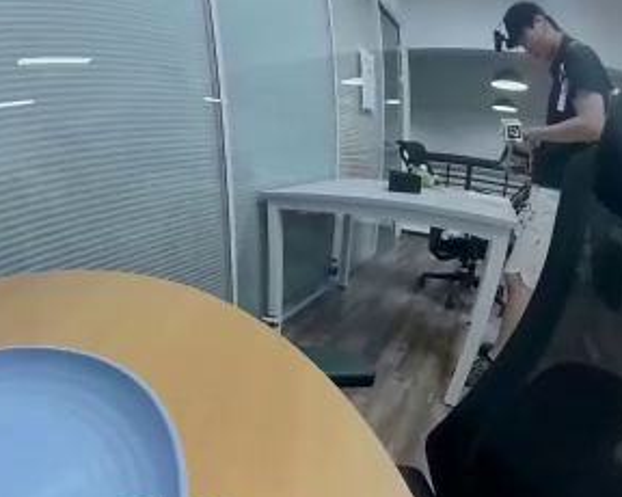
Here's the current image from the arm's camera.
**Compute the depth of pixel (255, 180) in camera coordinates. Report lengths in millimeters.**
1487 millimeters

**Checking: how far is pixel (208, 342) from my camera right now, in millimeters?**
265 millimeters

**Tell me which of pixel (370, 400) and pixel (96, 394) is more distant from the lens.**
pixel (370, 400)

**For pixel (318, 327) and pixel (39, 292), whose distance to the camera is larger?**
pixel (318, 327)

